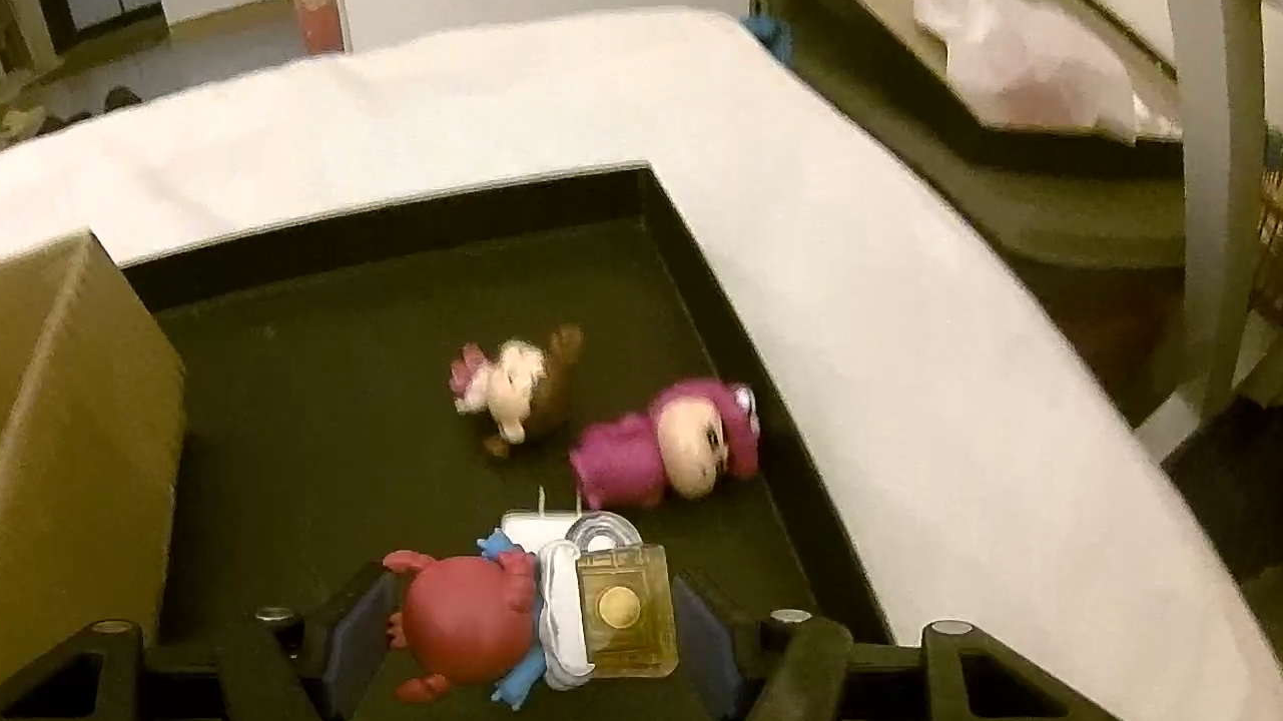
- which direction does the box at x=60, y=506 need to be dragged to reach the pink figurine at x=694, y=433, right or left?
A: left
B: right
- B
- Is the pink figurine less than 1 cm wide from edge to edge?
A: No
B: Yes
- A
